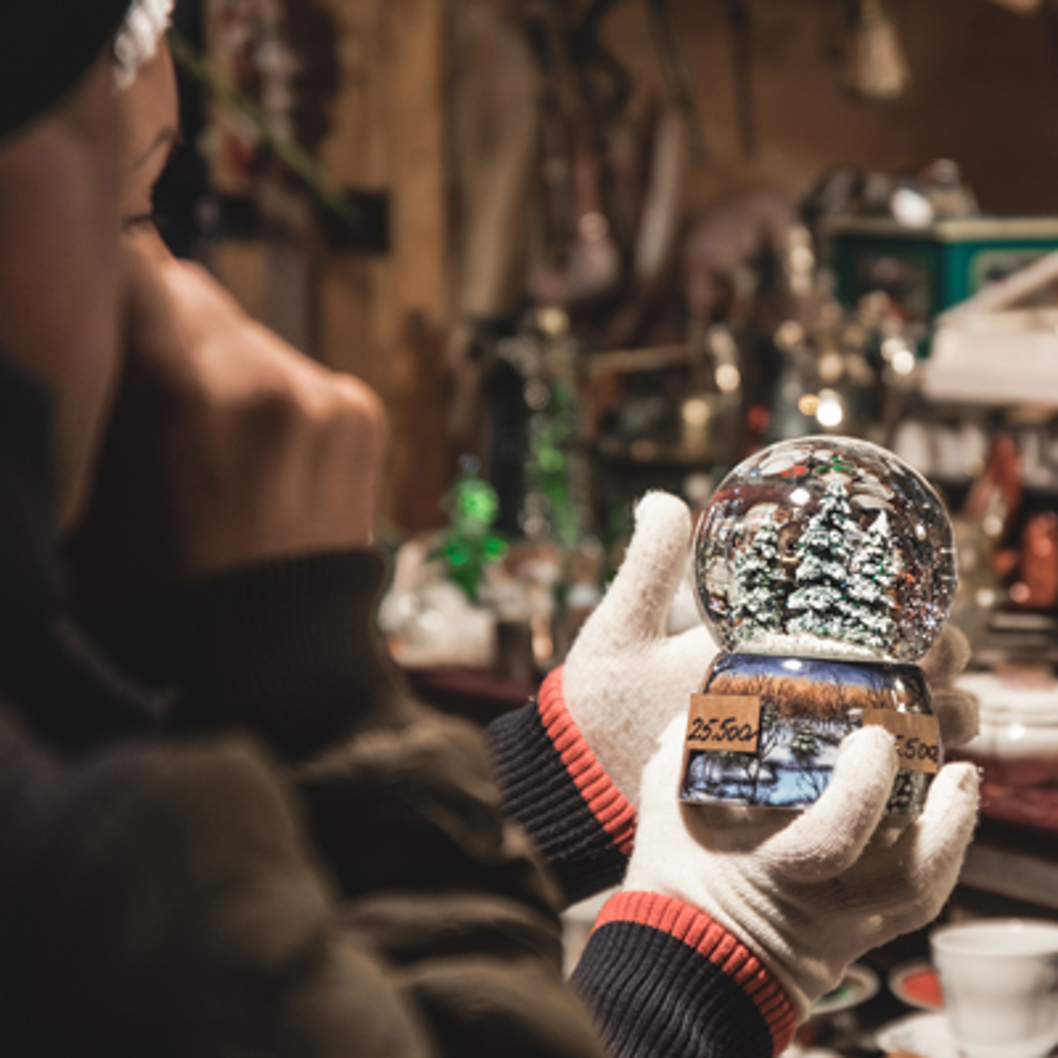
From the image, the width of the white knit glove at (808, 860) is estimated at 10.6 centimetres.
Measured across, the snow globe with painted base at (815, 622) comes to 9.3 centimetres.
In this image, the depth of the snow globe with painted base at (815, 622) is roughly 113.7 centimetres.
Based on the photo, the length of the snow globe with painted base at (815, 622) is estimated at 14.5 centimetres.
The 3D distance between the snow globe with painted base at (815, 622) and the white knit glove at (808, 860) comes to 11.0 centimetres.
